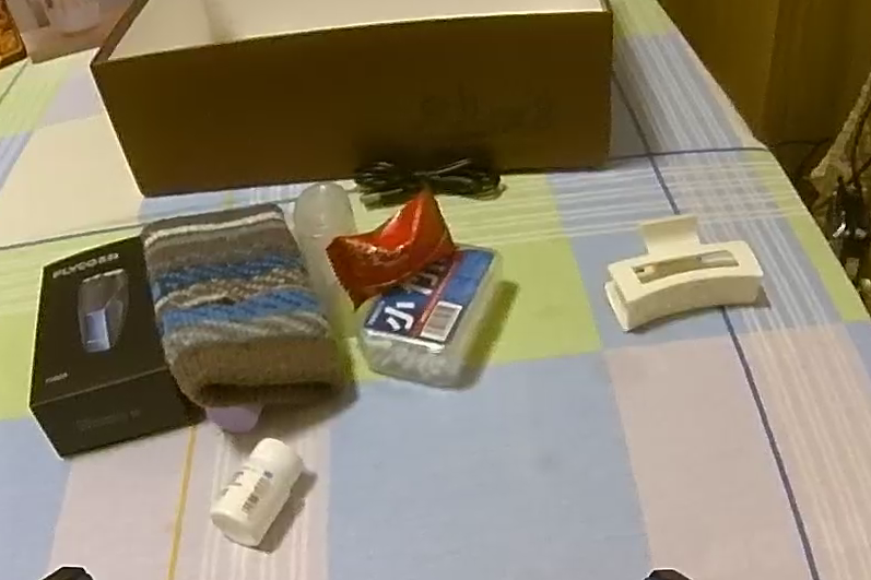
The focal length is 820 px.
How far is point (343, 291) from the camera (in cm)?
46.7
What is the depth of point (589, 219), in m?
0.502
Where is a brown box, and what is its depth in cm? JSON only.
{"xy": [299, 50], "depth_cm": 48.2}
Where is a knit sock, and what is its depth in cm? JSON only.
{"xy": [245, 331], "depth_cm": 41.0}
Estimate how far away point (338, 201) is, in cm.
43.2
